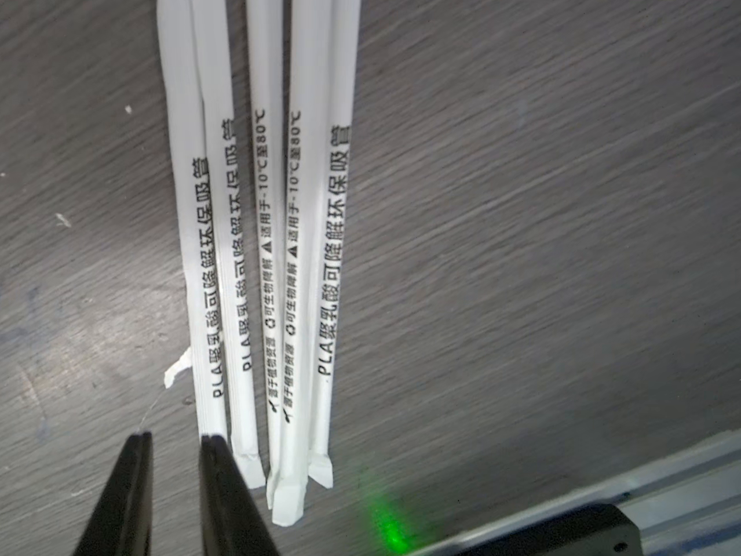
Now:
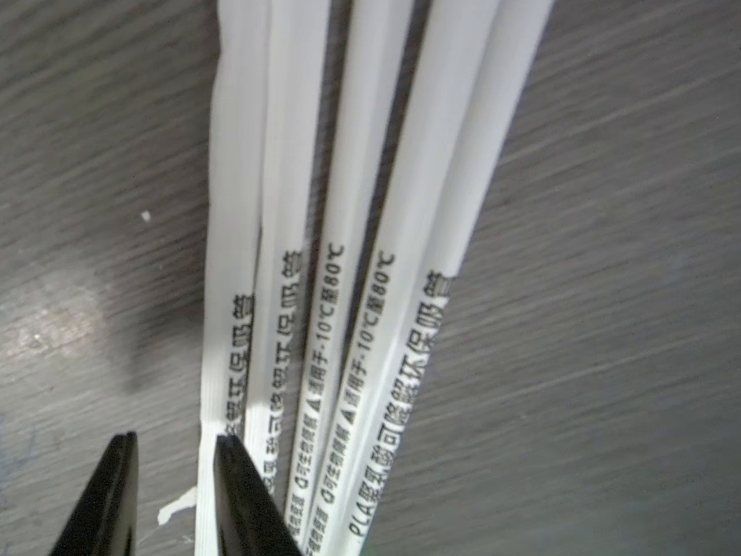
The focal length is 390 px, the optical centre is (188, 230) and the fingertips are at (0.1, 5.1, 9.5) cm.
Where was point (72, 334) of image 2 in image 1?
[84, 210]
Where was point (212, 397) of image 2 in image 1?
[189, 251]
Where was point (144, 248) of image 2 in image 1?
[130, 134]
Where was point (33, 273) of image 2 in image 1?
[54, 162]
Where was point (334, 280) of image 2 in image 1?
[263, 138]
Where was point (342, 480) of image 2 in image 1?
[299, 313]
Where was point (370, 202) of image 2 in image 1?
[281, 81]
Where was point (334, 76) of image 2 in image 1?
out of view
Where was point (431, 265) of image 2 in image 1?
[332, 122]
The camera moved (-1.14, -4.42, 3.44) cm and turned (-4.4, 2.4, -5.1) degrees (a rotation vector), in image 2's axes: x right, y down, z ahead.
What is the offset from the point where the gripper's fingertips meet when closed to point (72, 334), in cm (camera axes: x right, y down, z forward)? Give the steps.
Match in image 1: (84, 210)
Lens distortion: small
Without the rotation = (84, 210) rotated by (4.4, -2.4, 5.1) degrees = (69, 169)
Shift in y = 169 - 334 = -165 px
Pixels from centre = 169 - 230 = -61 px
Depth = (focal length * move down - pixels from centre * move ahead) / shift = (390 * (-4.42) - (-61) * 3.44) / (-165) = (-1723.8 - (-209.84)) / (-165) = -1513.96 / (-165) = 9.2 cm
Right of the camera = (x - centre x) * depth / focal length = (72 - 188) * 9.2 / 390 = -2.7 cm
Down from the camera = (y - centre y) * depth / focal length = (334 - 230) * 9.2 / 390 = 2.5 cm
From the fingertips = (right, down, depth) - fingertips = (-2.7, 2.5, 9.2) - (0.1, 5.1, 9.5) = (-2.8, -2.6, -0.3) cm
Is that point where the fingertips would close? no
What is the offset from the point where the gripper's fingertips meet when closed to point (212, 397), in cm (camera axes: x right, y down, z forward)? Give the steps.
Match in image 1: (189, 251)
Lens distortion: small
Without the rotation = (189, 251) rotated by (4.4, -2.4, 5.1) degrees = (172, 220)
Shift in y = 220 - 397 = -177 px
Pixels from centre = 220 - 230 = -10 px
Depth = (focal length * move down - pixels from centre * move ahead) / shift = (390 * (-4.42) - (-10) * 3.44) / (-177) = (-1723.8 - (-34.4)) / (-177) = -1689.4 / (-177) = 9.5 cm
Right of the camera ≈ 0.6 cm
Down from the camera ≈ 3.8 cm
From the fingertips = (right, down, depth) - fingertips = (0.6, 3.8, 9.5) - (0.1, 5.1, 9.5) = (0.5, -1.3, 0.0) cm
Is that point where the fingertips would close? maybe
